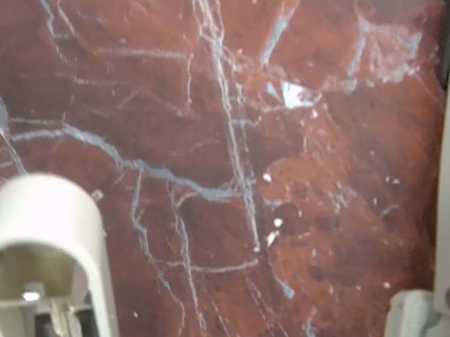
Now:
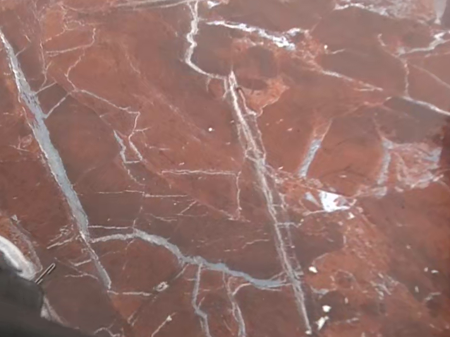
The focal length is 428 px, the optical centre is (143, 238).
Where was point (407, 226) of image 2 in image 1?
[374, 129]
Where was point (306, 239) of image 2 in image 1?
[263, 141]
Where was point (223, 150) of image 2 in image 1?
[173, 25]
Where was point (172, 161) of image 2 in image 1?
[111, 37]
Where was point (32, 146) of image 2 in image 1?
out of view
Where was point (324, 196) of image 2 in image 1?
[287, 89]
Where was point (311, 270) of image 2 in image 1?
[265, 178]
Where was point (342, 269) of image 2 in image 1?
[298, 177]
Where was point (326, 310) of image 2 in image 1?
[277, 224]
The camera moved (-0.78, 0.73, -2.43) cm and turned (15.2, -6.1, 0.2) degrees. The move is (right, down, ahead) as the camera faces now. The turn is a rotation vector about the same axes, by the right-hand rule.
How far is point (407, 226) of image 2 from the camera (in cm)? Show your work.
Match in image 1: (374, 129)
Lens distortion: small, but non-square pixels can throw off triangulation
Depth by eye ~ 16.9 cm
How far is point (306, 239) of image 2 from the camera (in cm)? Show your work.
Match in image 1: (263, 141)
Lens distortion: small, but non-square pixels can throw off triangulation
Depth by eye ~ 17.2 cm
